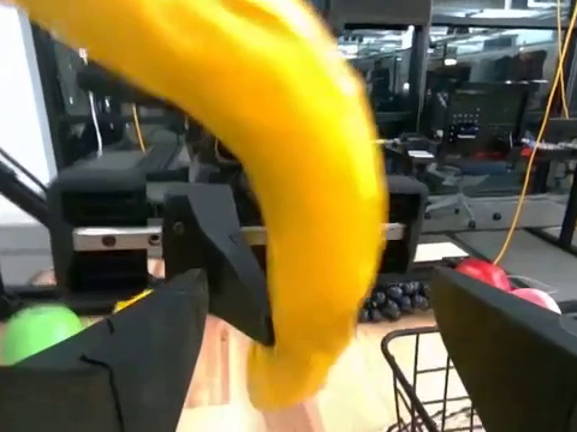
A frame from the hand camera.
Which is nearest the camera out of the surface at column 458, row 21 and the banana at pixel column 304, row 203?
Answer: the banana at pixel column 304, row 203
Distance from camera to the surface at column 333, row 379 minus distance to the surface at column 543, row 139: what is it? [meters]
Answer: -1.91m
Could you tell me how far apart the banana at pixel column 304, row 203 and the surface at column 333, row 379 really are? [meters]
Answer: 0.37m
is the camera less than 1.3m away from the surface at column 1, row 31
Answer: no
